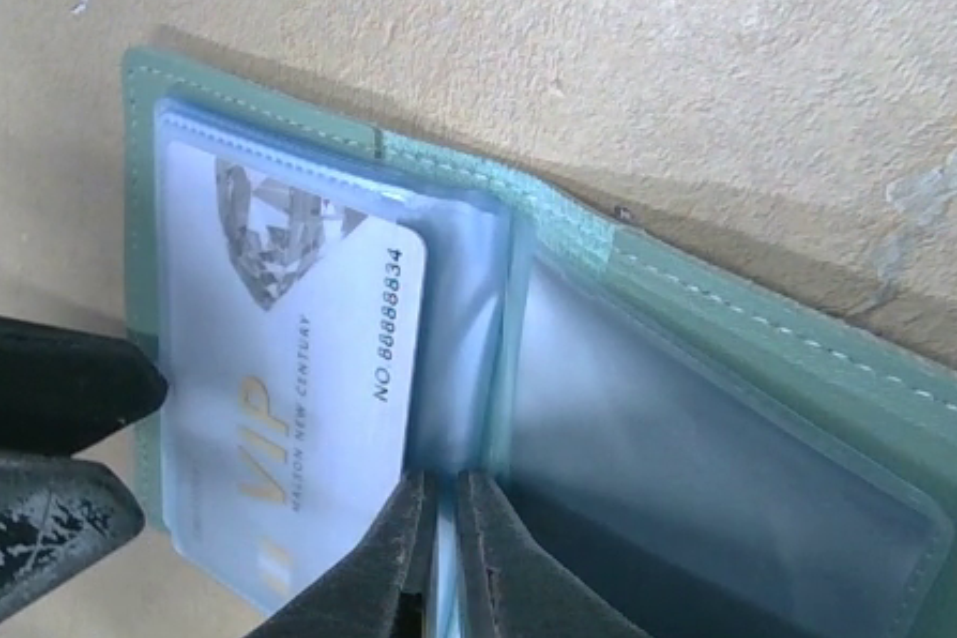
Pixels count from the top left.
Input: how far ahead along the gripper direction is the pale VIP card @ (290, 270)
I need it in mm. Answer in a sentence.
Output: The pale VIP card @ (290, 270) lies ahead of the gripper tips, along the gripper axis, by 23 millimeters.
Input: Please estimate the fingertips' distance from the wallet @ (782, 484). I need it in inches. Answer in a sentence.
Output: Measured at the fingertips, my distance to the wallet @ (782, 484) is 2.1 inches.
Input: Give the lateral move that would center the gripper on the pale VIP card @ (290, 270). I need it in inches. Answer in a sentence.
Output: The left/right displacement of the pale VIP card @ (290, 270) relative to the tool tip is 0.9 inches to the left.
